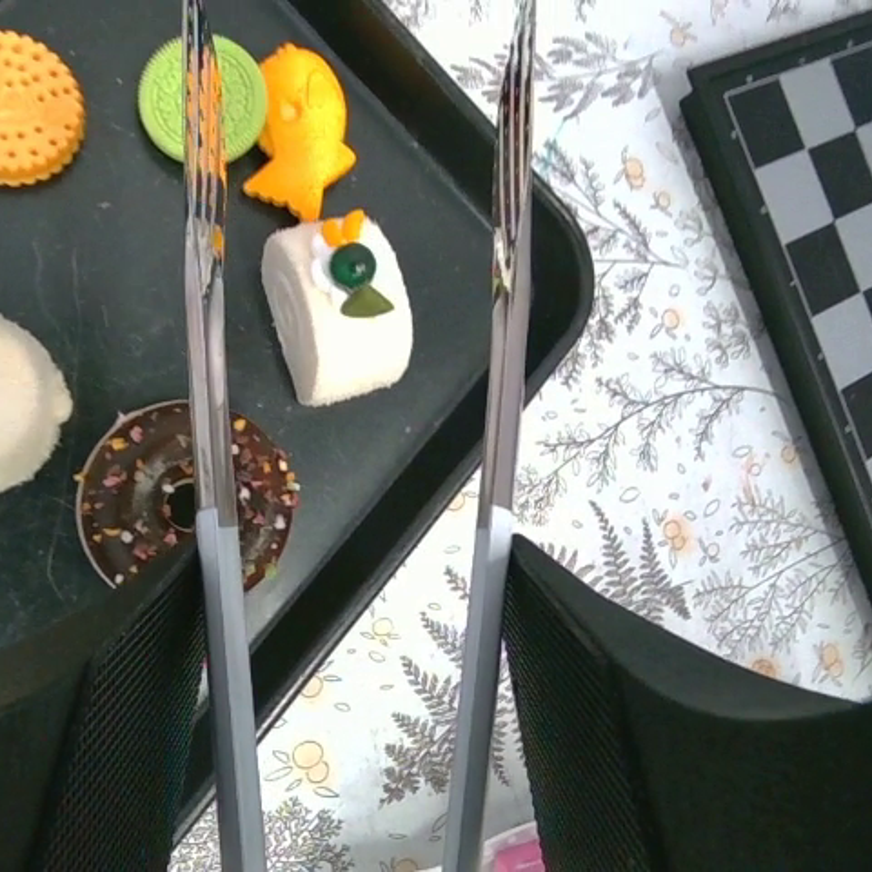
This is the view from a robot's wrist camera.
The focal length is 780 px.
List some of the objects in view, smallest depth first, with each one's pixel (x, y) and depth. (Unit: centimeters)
- chocolate donut: [137, 491]; 23.6 cm
- white cake roll: [338, 342]; 24.7 cm
- green round cookie: [160, 88]; 26.6 cm
- orange fish cracker: [304, 131]; 27.7 cm

